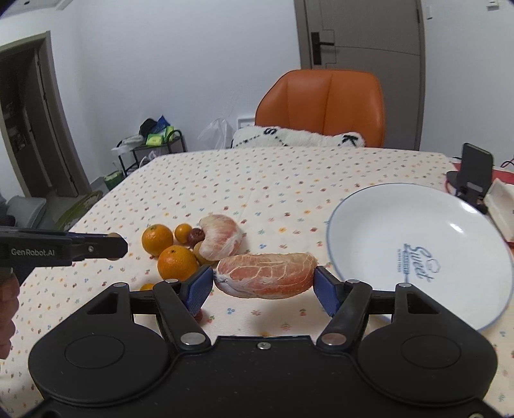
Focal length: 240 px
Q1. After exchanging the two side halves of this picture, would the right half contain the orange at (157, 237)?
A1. yes

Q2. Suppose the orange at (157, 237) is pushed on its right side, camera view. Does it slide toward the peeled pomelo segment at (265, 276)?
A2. no

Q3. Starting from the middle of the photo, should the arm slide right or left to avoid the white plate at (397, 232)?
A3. left

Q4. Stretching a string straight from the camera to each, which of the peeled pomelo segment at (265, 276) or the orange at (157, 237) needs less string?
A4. the peeled pomelo segment

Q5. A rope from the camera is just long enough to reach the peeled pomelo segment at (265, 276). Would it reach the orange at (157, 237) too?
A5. no

